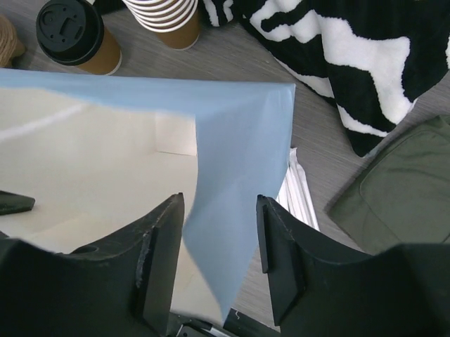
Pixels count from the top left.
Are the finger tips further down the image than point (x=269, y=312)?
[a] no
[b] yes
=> a
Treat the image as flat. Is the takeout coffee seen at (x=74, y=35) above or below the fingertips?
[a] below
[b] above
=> b
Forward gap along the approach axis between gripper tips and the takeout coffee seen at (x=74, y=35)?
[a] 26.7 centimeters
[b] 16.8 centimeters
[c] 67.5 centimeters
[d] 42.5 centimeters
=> a
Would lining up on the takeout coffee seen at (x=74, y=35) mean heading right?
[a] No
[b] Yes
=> a
